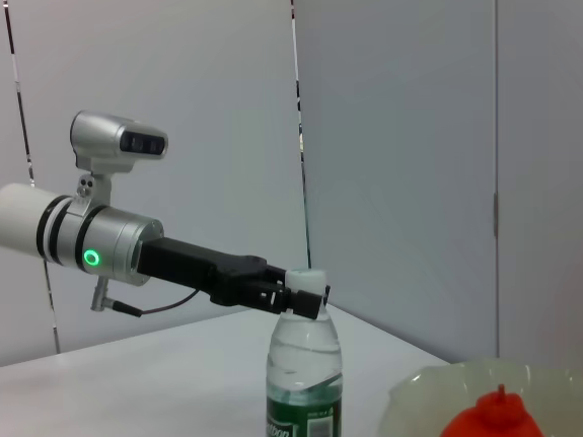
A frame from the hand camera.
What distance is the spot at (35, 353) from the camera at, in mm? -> 872 millimeters.
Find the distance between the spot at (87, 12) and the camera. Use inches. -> Roughly 32.5 inches.
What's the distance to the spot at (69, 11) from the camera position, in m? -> Maybe 0.817 meters.
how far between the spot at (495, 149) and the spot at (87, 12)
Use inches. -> I get 21.8 inches.
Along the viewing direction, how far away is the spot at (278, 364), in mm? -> The camera is 446 millimeters from the spot at (278, 364).
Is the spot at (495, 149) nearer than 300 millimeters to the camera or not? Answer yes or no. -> no
